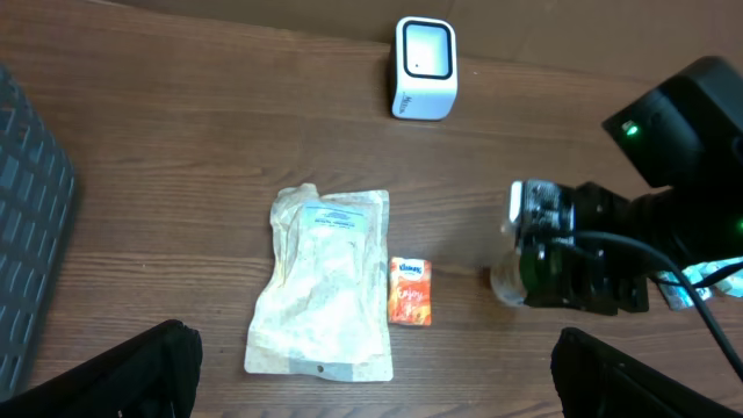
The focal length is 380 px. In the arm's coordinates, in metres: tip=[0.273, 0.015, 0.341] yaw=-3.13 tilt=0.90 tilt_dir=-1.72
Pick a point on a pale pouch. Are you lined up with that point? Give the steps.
Pale pouch: pixel (318, 334)
Going straight down, the gripper lands at: (307, 371)
Gap right in the picture ≈ 0.009 m
Gap up in the picture ≈ 0.037 m
Picture right, in the arm's axes = (cos(yaw), sin(yaw)) = (cos(-3.13), sin(-3.13)) = (-1.000, -0.012)
Picture up, in the arm's axes = (-sin(yaw), cos(yaw)) = (0.012, -1.000)
Move = gap right × picture right + gap up × picture up = 0.009 × (-1.000, -0.012) + 0.037 × (0.012, -1.000) = (-0.009, -0.037) m
New position = tip + move = (0.273, 0.015) + (-0.009, -0.037) = (0.264, -0.022) m
Distance to move = √((-0.009)² + (-0.037)²) = 0.038 m
Lined up (within 0.02 m)? 0.038 ≥ 0.02, so no
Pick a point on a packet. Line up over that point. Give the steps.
Packet: pixel (409, 305)
Going straight down, the gripper lands at: (307, 371)
Gap right in the picture ≈ 0.110 m
Gap up in the picture ≈ 0.072 m
Picture right, in the arm's axes = (cos(yaw), sin(yaw)) = (cos(-3.13), sin(-3.13)) = (-1.000, -0.012)
Picture up, in the arm's axes = (-sin(yaw), cos(yaw)) = (0.012, -1.000)
Move = gap right × picture right + gap up × picture up = 0.110 × (-1.000, -0.012) + 0.072 × (0.012, -1.000) = (-0.109, -0.073) m
New position = tip + move = (0.273, 0.015) + (-0.109, -0.073) = (0.164, -0.058) m
Distance to move = √((-0.109)² + (-0.073)²) = 0.131 m
Already lined up (within 0.02 m)? 0.131 ≥ 0.02, so no
